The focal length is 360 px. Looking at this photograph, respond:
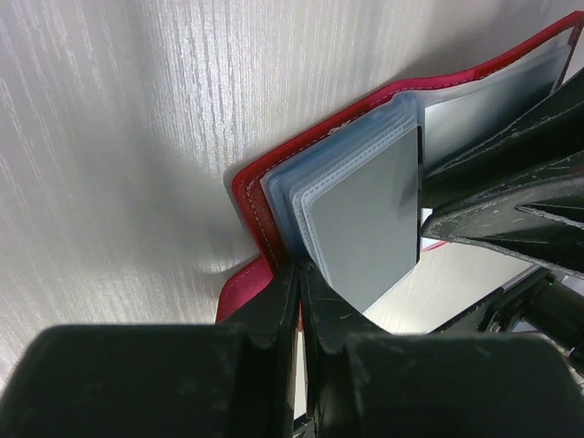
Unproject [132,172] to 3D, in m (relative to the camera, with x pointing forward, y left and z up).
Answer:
(0.098, 0.045, 0.013)

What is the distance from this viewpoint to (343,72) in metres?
0.12

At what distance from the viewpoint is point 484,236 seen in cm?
15.1

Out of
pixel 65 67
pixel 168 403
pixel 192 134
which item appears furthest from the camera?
pixel 192 134

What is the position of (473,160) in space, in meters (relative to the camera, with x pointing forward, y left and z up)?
(0.145, -0.072, 0.024)

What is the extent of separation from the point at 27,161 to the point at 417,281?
22.6cm

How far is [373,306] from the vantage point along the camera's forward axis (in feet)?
0.60

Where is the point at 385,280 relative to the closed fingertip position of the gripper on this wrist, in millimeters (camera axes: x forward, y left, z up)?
(31, -44, -12)

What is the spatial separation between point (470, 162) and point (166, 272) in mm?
125

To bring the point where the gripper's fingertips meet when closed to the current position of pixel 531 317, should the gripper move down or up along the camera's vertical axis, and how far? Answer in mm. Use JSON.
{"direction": "down", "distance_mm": 98}

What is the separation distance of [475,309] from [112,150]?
37.2cm

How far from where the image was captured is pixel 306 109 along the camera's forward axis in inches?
4.68

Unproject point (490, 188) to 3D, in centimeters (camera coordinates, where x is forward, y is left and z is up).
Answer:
(14.0, -7.7, 1.2)

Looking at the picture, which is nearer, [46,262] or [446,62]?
[46,262]

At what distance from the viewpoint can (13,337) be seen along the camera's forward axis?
0.10m

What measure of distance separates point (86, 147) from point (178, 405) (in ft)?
0.26

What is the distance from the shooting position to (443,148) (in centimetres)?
15.3

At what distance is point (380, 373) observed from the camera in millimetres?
31

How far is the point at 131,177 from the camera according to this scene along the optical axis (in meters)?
0.10

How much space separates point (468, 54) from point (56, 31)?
149 millimetres

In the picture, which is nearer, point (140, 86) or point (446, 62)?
point (140, 86)

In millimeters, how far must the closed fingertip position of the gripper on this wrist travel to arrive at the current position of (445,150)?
81

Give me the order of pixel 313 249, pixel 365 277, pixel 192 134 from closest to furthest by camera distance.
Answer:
pixel 192 134 → pixel 313 249 → pixel 365 277

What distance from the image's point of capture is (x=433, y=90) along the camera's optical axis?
141mm

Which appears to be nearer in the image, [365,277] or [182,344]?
[182,344]

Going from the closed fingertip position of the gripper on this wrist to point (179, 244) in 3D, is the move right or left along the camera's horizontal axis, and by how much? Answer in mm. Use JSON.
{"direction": "left", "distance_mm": 40}

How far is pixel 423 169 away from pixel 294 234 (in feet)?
0.22
